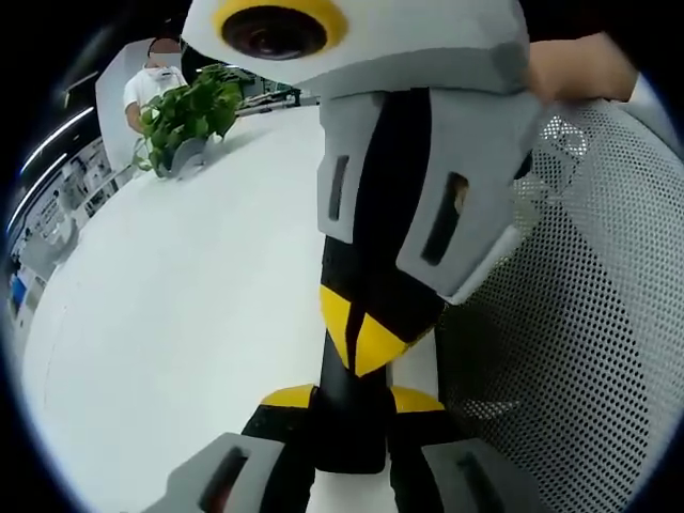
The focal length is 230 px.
1. Can you tell how far the white table at [192, 320] is from the camera in inches?
6.0 in
2. Depth reading at the remote at [351, 428] in inches?
3.6 in
3. What's the depth of pixel [373, 114] in this frame in inches?
2.5 in
4. Next, the distance between the remote at [351, 428] and pixel [373, 114]. Answer in inches.
5.2 in
5. Measure the straight-line distance from pixel [485, 235] to the white table at [192, 320]. Answer in inches.
8.0 in
6. Pixel [356, 310] — depth in inches?
3.5 in
7. please estimate depth for pixel [233, 190]
Answer in inches.
11.9 in
8. How far is it from pixel [397, 82] over to pixel [356, 310] in inches?
3.3 in
